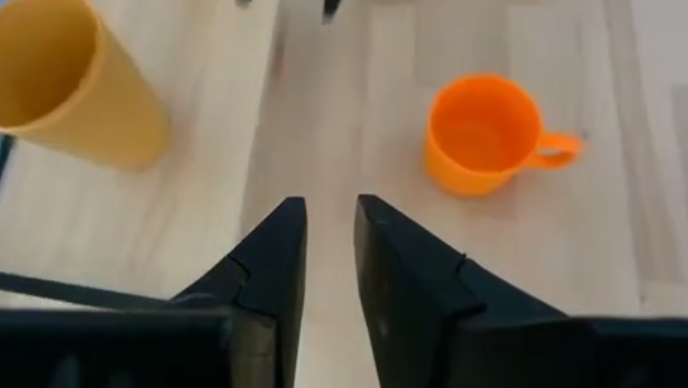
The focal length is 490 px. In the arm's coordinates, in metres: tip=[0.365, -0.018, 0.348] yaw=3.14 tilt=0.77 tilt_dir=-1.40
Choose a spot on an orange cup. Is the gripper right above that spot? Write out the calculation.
Orange cup: pixel (486, 137)
Spot straight below the gripper: (366, 313)
Error right in the image ≈ 0.121 m
Error up in the image ≈ 0.152 m
Image right, in the arm's axes = (cos(yaw), sin(yaw)) = (cos(3.14), sin(3.14)) = (-1.000, 0.002)
Image up, in the arm's axes = (-sin(yaw), cos(yaw)) = (-0.002, -1.000)
Move = error right × image right + error up × image up = 0.121 × (-1.000, 0.002) + 0.152 × (-0.002, -1.000) = (-0.121, -0.152) m
New position = tip + move = (0.365, -0.018) + (-0.121, -0.152) = (0.244, -0.170) m
Length of the move = √((-0.121)² + (-0.152)²) = 0.194 m
Lined up (within 0.02 m)? 0.194 ≥ 0.02, so no
